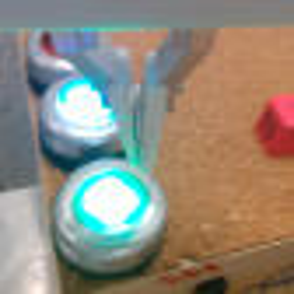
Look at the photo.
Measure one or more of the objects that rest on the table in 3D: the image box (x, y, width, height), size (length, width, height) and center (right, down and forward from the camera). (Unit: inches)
1. round silver push light: [52, 161, 116, 112]; [2.5, 2.5, 1.5]; [-0.9, 1.8, 8.9] in

